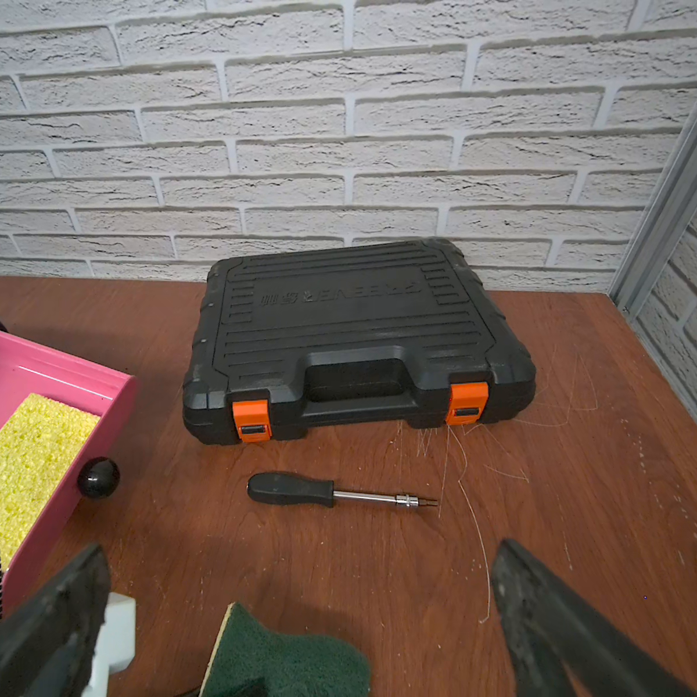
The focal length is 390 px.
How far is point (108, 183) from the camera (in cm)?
63.7
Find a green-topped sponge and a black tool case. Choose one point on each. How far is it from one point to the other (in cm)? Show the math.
Green-topped sponge: pixel (304, 666), depth ≈ 28.5 cm
Black tool case: pixel (350, 335), depth ≈ 43.9 cm
Difference in the image plane ≈ 23.4 cm
Depth difference = 43.9 − 28.5 = 15.4 cm
Straight-line distance = √(difference in the image plane² + depth difference²) = √(23.4² + 15.4²) = 28.0 cm
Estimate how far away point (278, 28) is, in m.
0.461
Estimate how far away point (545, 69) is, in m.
0.452
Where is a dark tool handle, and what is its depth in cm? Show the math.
Position in the image: (273, 487)
Opposite edges: (247, 487), (333, 490)
Apparent size = √((333 − 247)² + (490 − 487)²) = 86 px
Actual size ≈ 8.4 cm
Distance from the camera = focal length × actual size ÷ apparent size = 390 × 8.4 ÷ 86 = 38.1 cm
